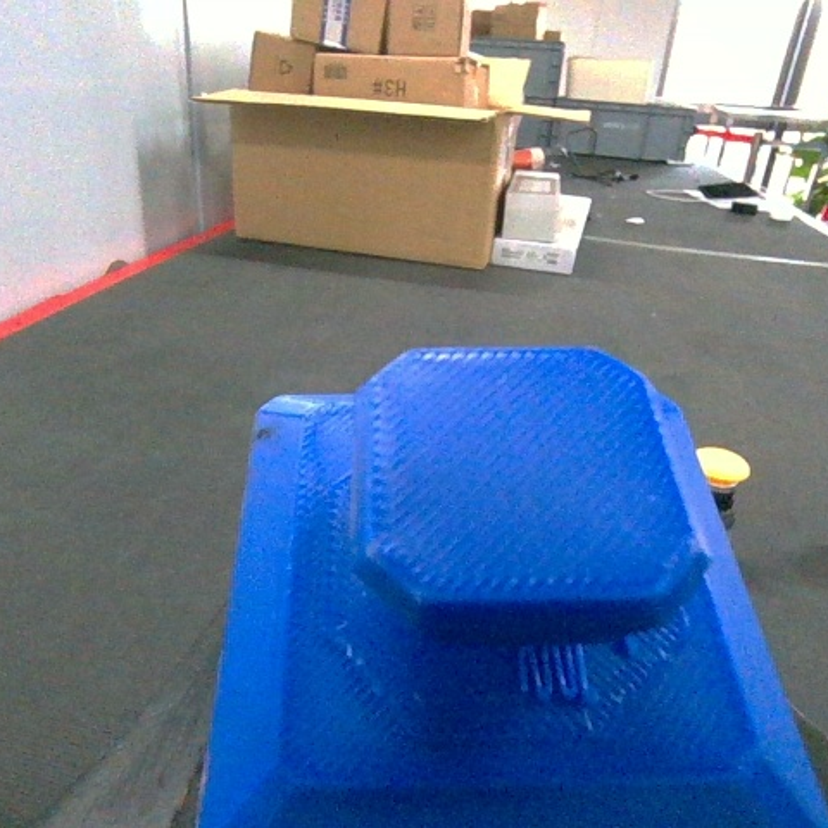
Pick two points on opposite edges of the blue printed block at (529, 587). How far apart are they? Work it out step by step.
Physical size ≈ 5.2 cm
Opposite edges: (233, 587), (742, 587)
Size in the image = 742 - 233 = 509 px
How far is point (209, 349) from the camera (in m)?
0.83
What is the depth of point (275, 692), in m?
0.06
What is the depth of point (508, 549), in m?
0.06
